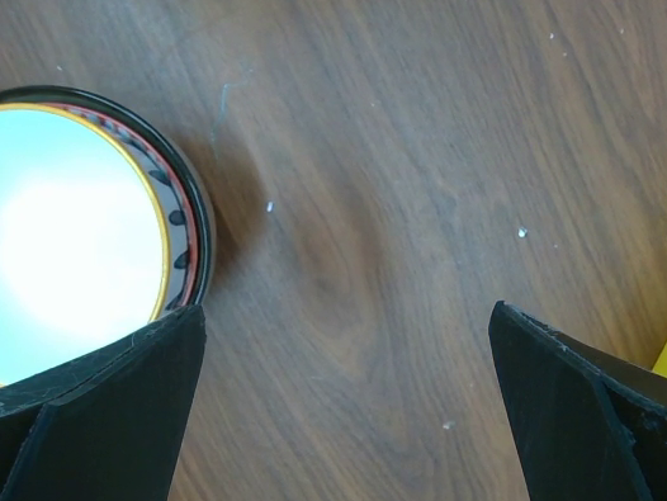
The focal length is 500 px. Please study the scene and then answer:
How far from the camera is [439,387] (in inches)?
11.43

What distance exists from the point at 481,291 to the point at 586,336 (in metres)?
0.07

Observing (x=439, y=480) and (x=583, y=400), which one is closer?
(x=583, y=400)

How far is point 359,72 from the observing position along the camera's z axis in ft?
0.87

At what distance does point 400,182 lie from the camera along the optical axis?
272 mm

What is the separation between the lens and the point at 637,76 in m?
0.26

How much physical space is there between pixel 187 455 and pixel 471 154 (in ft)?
0.79

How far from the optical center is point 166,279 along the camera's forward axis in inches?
7.52

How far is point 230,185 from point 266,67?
0.07m

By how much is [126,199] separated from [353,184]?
0.406ft

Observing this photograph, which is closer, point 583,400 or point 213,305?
point 583,400

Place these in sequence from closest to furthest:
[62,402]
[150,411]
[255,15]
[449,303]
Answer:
[62,402] < [150,411] < [255,15] < [449,303]

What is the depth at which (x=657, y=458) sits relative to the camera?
66 millimetres

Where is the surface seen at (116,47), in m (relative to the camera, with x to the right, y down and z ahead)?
(-0.114, -0.106, 0.264)

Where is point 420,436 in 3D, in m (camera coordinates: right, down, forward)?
(0.052, 0.112, 0.295)

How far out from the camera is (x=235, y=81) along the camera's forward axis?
0.872ft

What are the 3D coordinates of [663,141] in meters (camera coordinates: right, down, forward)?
(0.182, -0.060, 0.266)

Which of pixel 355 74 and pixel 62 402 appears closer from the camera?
pixel 62 402

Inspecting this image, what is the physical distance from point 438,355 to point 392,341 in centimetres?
2.8

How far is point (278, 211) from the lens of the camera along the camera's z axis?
10.86 inches

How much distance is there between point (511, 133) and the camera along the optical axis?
26.7cm

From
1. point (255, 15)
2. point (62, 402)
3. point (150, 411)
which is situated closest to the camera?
point (62, 402)

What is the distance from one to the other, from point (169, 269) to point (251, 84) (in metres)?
0.12
